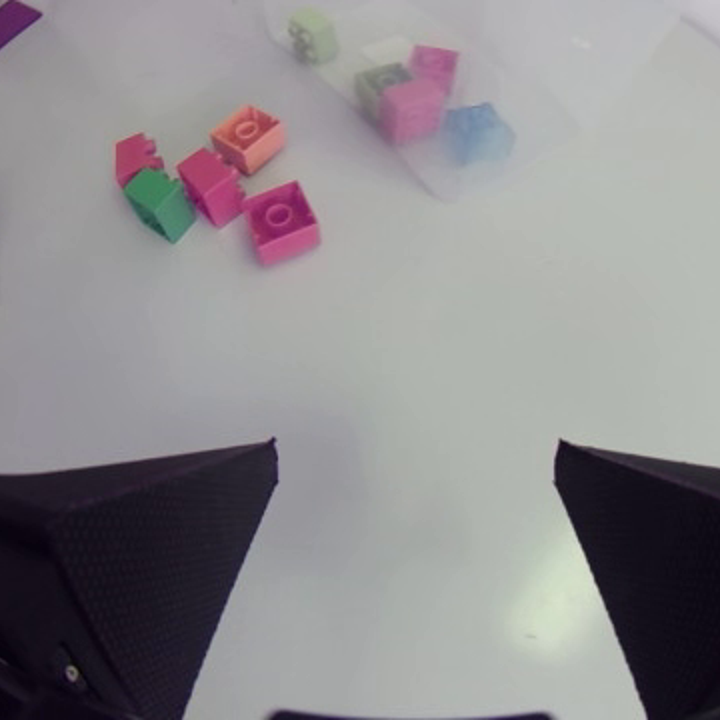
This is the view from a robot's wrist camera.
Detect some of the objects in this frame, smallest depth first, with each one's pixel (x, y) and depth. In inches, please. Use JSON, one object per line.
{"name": "pink toy brick", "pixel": [437, 65], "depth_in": 7.1}
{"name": "green toy brick", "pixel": [159, 201], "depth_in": 7.6}
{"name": "pink toy brick", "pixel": [215, 189], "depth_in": 8.0}
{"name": "pink toy brick", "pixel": [137, 153], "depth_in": 8.0}
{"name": "pink toy brick", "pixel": [413, 111], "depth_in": 8.6}
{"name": "pink toy brick", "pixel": [283, 223], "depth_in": 8.7}
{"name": "pink toy brick", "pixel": [251, 137], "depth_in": 9.0}
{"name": "light green toy brick", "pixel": [371, 85], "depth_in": 9.3}
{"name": "light green toy brick", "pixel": [313, 37], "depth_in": 9.9}

